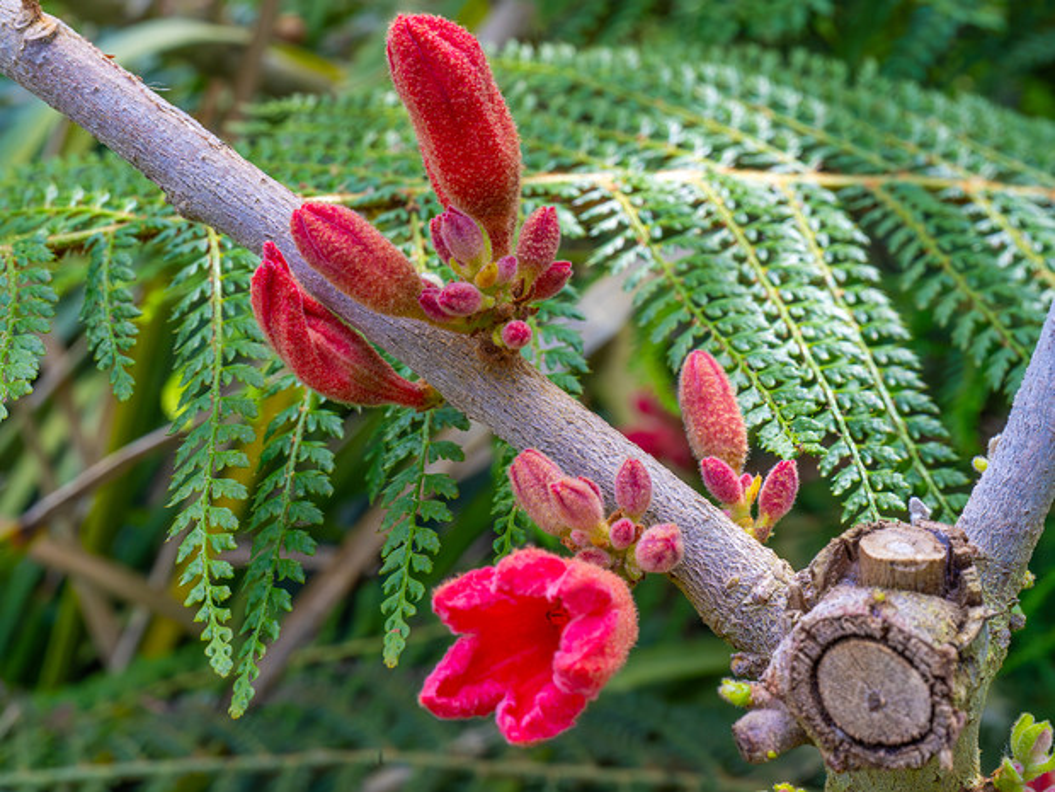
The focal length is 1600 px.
What would a ruler say the fern frond at (220, 418) is, lengthwise?
around 7.1 cm

How wide do my fingers need to spread to hold the pink open flower at (530, 642)?
About 2.9 cm across.

Compute the real length of the pruned branch stump at (873, 651).
Looks like 3.5 cm.

narrower than 4 cm, the pruned branch stump at (873, 651)?
Yes.

What's the z-distance of the pruned branch stump at (873, 651) from the camera?
Maybe 18.3 cm.

Let's figure out how wide the cluster of red buds at (458, 234) is.
The cluster of red buds at (458, 234): about 3.6 cm.

So which is further, the fern frond at (220, 418) or the cluster of red buds at (458, 234)?
The farther one is the fern frond.

Planning a pinch grasp on the fern frond at (220, 418): how wide is it?
roughly 1.2 cm

